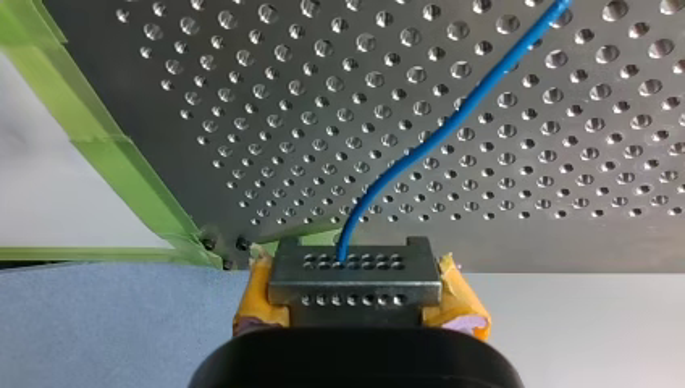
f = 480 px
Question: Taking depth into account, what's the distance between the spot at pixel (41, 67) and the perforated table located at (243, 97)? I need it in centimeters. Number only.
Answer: 11.1

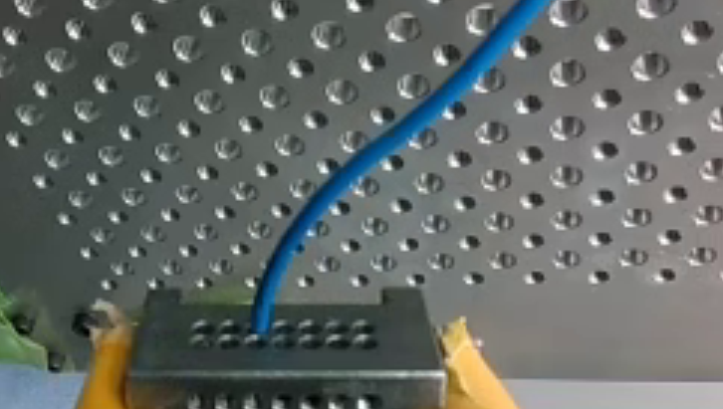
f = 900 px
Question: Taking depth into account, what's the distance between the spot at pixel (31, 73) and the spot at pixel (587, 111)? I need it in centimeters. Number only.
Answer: 16.1

